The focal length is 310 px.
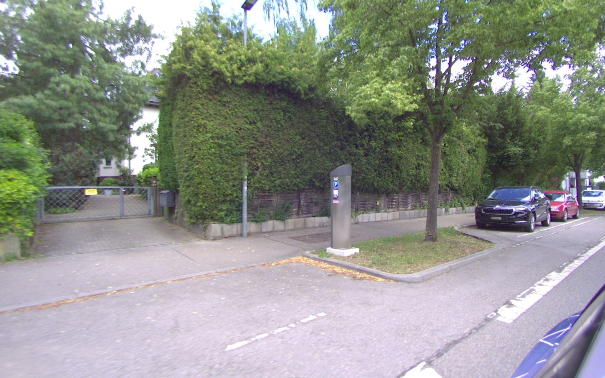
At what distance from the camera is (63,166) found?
12.4 metres

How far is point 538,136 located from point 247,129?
52.1 feet

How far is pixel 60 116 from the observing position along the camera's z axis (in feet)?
40.6

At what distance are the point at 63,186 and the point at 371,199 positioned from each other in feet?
36.1

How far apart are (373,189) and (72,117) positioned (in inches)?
488

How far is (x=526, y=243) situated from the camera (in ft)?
27.8

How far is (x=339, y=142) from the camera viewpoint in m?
10.5

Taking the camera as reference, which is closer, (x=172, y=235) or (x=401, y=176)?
(x=172, y=235)

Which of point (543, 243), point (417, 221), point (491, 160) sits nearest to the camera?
point (543, 243)

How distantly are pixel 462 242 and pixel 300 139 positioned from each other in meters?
5.04

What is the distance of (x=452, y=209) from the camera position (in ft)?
52.6

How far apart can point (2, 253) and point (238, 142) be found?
5083 millimetres

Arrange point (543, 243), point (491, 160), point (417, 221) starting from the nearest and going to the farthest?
point (543, 243), point (417, 221), point (491, 160)

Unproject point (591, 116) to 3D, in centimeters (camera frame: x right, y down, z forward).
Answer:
(1612, -367, 1722)

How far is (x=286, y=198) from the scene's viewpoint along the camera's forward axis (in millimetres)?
9739

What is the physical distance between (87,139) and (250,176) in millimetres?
13013

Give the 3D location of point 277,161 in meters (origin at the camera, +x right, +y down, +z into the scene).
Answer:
(-0.60, -0.65, 8.95)

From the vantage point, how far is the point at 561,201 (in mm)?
14876

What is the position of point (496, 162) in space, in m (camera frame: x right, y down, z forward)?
(11.03, -1.22, 17.39)

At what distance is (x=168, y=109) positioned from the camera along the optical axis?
9228 mm

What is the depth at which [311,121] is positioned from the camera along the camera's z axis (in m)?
9.54

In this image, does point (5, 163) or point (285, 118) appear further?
point (285, 118)

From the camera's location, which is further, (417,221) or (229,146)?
(417,221)
